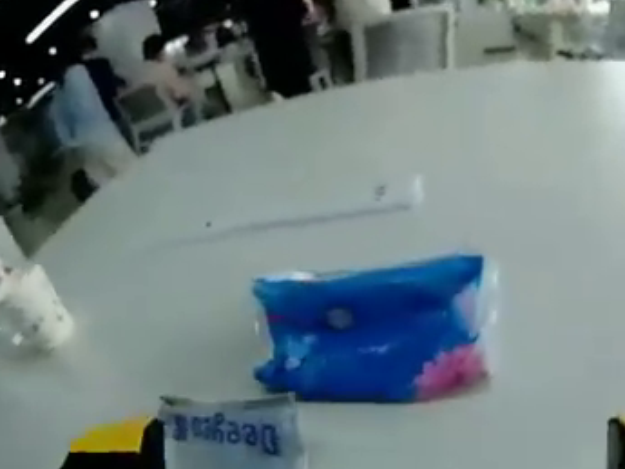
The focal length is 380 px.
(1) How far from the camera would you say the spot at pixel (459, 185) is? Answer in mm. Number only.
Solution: 335
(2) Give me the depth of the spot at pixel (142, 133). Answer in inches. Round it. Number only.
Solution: 108
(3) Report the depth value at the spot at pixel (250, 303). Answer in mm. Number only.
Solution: 288
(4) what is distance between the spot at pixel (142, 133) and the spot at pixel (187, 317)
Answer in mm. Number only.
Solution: 2885
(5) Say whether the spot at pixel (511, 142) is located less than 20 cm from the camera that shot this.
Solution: No
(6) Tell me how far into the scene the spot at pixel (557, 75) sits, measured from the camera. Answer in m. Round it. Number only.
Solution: 0.59
